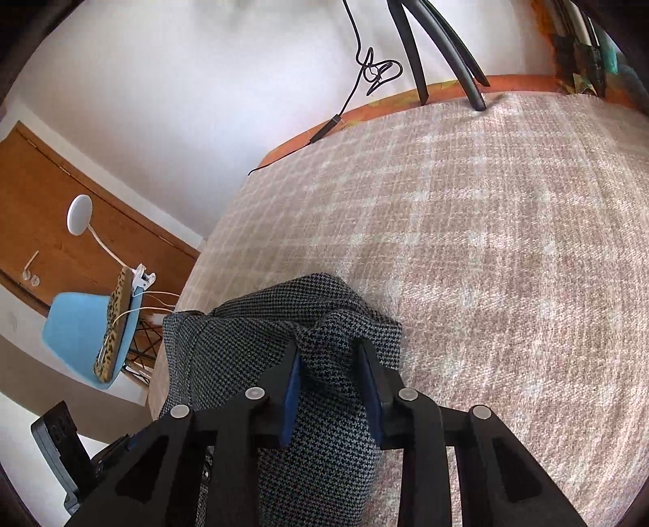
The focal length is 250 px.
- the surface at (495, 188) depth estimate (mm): 134
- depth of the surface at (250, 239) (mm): 322
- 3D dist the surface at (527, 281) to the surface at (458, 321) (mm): 45
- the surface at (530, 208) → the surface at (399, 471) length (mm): 173
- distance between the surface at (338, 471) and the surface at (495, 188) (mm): 191
